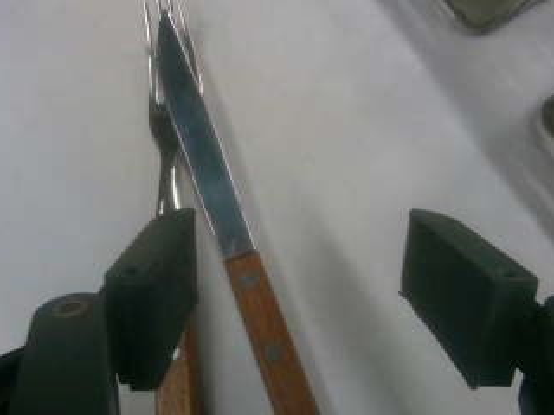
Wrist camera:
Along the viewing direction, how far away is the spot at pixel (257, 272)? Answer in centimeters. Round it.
Around 14 cm

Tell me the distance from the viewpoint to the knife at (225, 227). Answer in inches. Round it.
Around 6 in

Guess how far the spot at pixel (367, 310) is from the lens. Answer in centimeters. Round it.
Around 15 cm

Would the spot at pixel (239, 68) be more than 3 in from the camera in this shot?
Yep

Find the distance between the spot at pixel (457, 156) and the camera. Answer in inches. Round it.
Around 6 in

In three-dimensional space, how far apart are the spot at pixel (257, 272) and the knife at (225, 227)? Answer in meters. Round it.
Around 0.02 m

